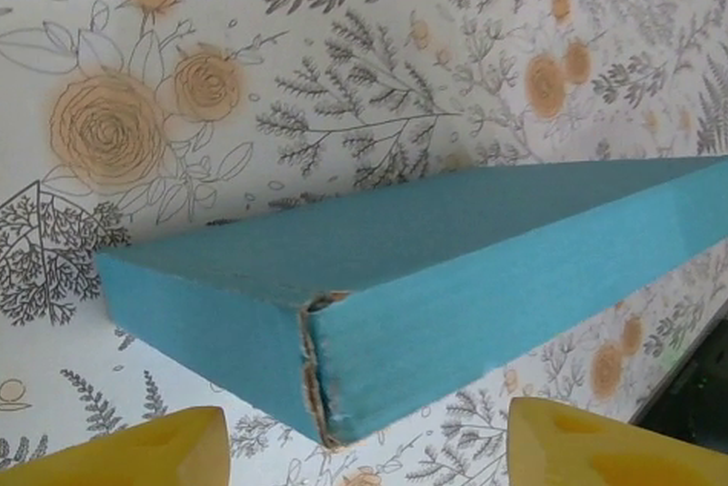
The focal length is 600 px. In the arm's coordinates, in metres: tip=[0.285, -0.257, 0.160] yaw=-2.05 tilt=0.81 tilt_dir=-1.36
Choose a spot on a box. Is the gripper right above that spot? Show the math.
Box: pixel (342, 313)
Where the gripper would land: (285, 397)
Error right in the image ≈ 0.005 m
Error up in the image ≈ 0.016 m
Image right, in the arm's axes = (cos(yaw), sin(yaw)) = (cos(-2.05), sin(-2.05)) = (-0.461, -0.887)
Image up, in the arm's axes = (-sin(yaw), cos(yaw)) = (0.887, -0.461)
Move = error right × image right + error up × image up = 0.005 × (-0.461, -0.887) + 0.016 × (0.887, -0.461) = (0.012, -0.012) m
Target = tip + move = (0.285, -0.257) + (0.012, -0.012) = (0.297, -0.269) m
Length of the move = √(0.012² + (-0.012)²) = 0.017 m
Lined up (within 0.02 m)? 0.017 < 0.02, so yes
